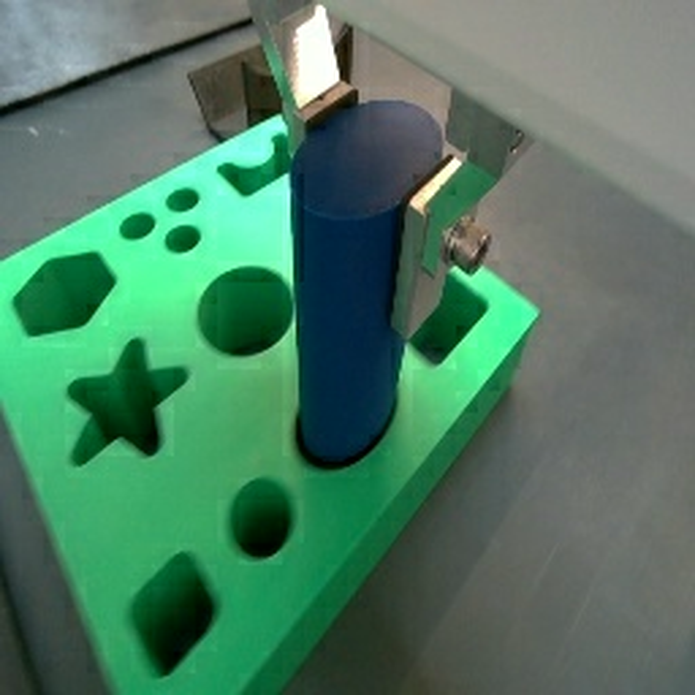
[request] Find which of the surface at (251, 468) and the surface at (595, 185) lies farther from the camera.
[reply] the surface at (595, 185)
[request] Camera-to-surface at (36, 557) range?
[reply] 8.3 inches
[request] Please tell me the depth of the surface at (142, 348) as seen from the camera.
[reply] 8.7 inches
